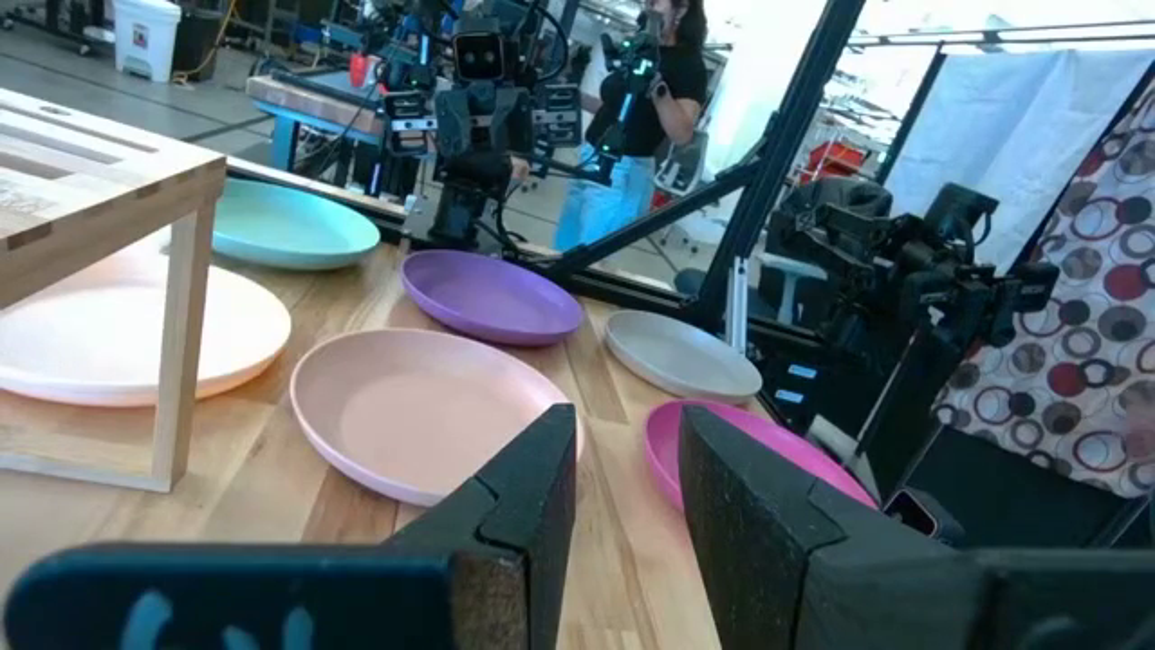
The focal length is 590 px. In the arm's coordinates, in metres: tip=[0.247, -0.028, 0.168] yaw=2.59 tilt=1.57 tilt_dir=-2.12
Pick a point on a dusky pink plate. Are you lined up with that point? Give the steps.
Dusky pink plate: at (415, 399)
Going straight down, the gripper lands: below the picture
Error right in the picture: about -0.085 m
Error up in the picture: about 0.292 m
Picture right, in the arm's axes = (cos(yaw), sin(yaw)) = (cos(2.59), sin(2.59)) = (-0.852, 0.524)
Picture up, in the arm's axes = (-sin(yaw), cos(yaw)) = (-0.524, -0.852)
Move = error right * picture right + error up * picture up = -0.085 * (-0.852, 0.524) + 0.292 * (-0.524, -0.852) = (-0.081, -0.293) m
New position = tip + move = (0.247, -0.028) + (-0.081, -0.293) = (0.166, -0.321) m
Length of the move = sqrt((-0.081)^2 + (-0.293)^2) = 0.304 m
Lined up (within 0.02 m)? 0.304 >= 0.02, so no
